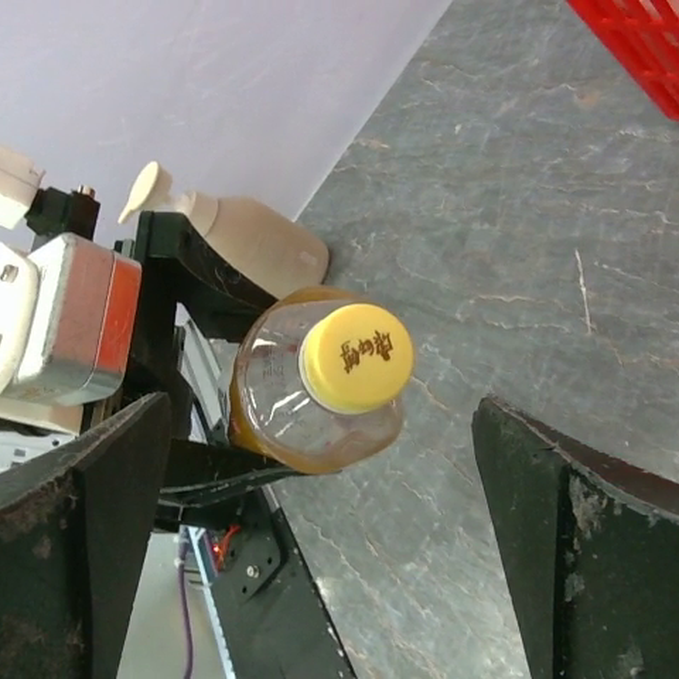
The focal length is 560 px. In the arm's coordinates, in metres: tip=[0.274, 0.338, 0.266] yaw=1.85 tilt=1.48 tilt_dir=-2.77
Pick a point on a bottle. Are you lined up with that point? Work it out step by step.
Bottle: at (323, 367)
Going straight down, the gripper lands at: (329, 410)
Error right in the image ~ 0.004 m
Error up in the image ~ 0.009 m
Image right, in the arm's axes = (cos(yaw), sin(yaw)) = (cos(1.85), sin(1.85)) = (-0.276, 0.961)
Image up, in the arm's axes = (-sin(yaw), cos(yaw)) = (-0.961, -0.276)
Move = error right * image right + error up * image up = 0.004 * (-0.276, 0.961) + 0.009 * (-0.961, -0.276) = (-0.010, 0.001) m
Target = tip + move = (0.274, 0.338) + (-0.010, 0.001) = (0.264, 0.339) m
Distance to move = sqrt((-0.010)**2 + 0.001**2) = 0.010 m
Lined up (within 0.02 m)? 0.010 < 0.02, so yes
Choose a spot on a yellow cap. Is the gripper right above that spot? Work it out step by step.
Yellow cap: at (357, 350)
Going straight down, the gripper lands at: (329, 410)
Error right in the image ~ 0.011 m
Error up in the image ~ 0.014 m
Image right, in the arm's axes = (cos(yaw), sin(yaw)) = (cos(1.85), sin(1.85)) = (-0.276, 0.961)
Image up, in the arm's axes = (-sin(yaw), cos(yaw)) = (-0.961, -0.276)
Move = error right * image right + error up * image up = 0.011 * (-0.276, 0.961) + 0.014 * (-0.961, -0.276) = (-0.016, 0.007) m
Target = tip + move = (0.274, 0.338) + (-0.016, 0.007) = (0.258, 0.345) m
Distance to move = sqrt((-0.016)**2 + 0.007**2) = 0.017 m
Lined up (within 0.02 m)? 0.017 < 0.02, so yes
